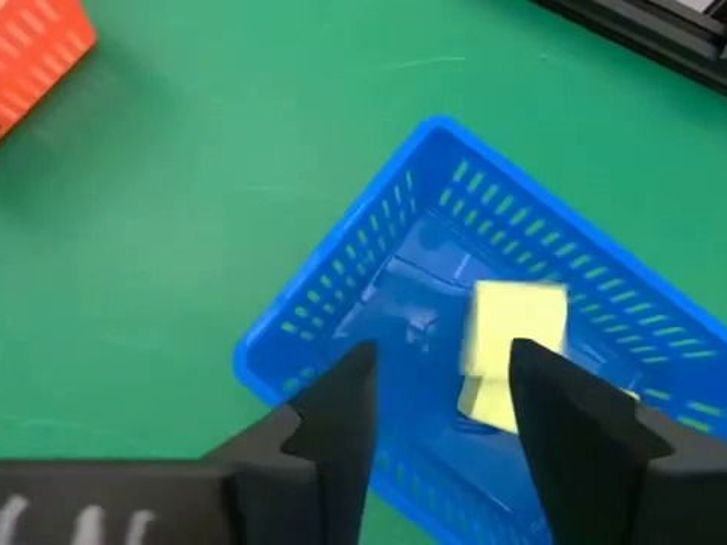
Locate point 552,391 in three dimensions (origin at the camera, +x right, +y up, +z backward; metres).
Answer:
(0.031, -0.020, -0.079)

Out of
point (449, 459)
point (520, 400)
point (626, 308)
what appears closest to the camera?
point (520, 400)

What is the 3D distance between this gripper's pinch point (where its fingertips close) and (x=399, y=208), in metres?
0.079

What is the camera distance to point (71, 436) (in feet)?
0.670

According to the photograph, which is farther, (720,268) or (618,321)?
(720,268)

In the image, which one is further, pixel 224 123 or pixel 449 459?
pixel 224 123

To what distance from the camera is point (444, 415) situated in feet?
0.647

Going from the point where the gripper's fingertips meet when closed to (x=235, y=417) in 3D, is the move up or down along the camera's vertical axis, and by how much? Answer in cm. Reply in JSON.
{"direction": "down", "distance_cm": 4.0}

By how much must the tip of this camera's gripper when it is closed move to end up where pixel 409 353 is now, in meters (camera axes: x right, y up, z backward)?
(0.002, -0.014, -0.093)

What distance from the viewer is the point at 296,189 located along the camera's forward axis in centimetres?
21.7

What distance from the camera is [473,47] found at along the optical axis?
22.4 cm

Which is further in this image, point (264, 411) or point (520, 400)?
point (264, 411)

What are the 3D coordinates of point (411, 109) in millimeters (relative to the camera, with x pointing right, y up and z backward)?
(22, 74, -221)

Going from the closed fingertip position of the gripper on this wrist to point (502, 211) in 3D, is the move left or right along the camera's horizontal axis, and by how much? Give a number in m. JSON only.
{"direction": "right", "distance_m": 0.033}

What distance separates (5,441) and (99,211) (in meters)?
0.100

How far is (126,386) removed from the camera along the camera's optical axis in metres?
0.207

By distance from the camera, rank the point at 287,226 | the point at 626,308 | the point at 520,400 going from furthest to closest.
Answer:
the point at 287,226 → the point at 626,308 → the point at 520,400

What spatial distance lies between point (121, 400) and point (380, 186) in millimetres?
142

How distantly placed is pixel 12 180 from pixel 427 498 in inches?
8.42

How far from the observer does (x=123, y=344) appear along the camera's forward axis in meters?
0.209

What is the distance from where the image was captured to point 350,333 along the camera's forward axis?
0.203 m

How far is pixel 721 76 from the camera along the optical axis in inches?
8.46

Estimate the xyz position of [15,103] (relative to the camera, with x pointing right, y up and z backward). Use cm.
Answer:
(-14.5, 7.1, -21.3)

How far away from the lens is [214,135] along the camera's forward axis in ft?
0.725

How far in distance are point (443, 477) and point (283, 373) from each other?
0.074 meters

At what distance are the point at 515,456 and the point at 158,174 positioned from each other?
192mm

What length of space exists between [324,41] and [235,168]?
0.072 m
